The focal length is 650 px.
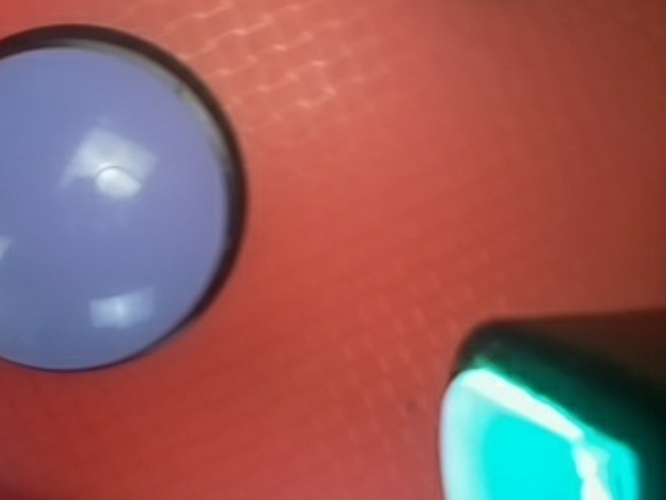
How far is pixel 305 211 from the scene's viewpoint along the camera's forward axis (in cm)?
17.7

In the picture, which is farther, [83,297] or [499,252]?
[499,252]

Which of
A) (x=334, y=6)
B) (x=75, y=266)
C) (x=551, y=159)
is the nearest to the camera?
(x=75, y=266)

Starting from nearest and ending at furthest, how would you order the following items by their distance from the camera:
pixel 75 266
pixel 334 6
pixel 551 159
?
pixel 75 266 → pixel 334 6 → pixel 551 159

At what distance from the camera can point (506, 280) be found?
0.197 meters

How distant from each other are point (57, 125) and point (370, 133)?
8.6cm

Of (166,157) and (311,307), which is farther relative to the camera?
(311,307)

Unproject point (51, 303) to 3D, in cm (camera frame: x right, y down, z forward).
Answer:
(-5.9, 1.2, 13.0)

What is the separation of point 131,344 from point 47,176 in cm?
4.0

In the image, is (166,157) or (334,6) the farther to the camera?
(334,6)

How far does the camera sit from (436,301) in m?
0.192

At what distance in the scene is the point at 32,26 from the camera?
0.491 feet

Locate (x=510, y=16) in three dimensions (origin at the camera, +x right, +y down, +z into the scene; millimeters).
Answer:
(51, -66, 186)

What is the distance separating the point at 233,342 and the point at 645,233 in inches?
5.07

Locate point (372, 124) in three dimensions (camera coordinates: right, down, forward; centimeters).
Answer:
(1.1, -3.4, 17.9)

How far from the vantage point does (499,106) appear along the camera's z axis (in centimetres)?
18.9

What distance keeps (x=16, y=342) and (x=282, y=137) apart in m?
0.085

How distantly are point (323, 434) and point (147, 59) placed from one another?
0.113m

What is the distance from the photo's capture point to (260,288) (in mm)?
176

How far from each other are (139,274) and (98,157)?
26mm

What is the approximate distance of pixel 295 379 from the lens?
18.3cm

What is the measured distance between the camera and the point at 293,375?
0.182m

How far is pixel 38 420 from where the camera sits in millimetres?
164
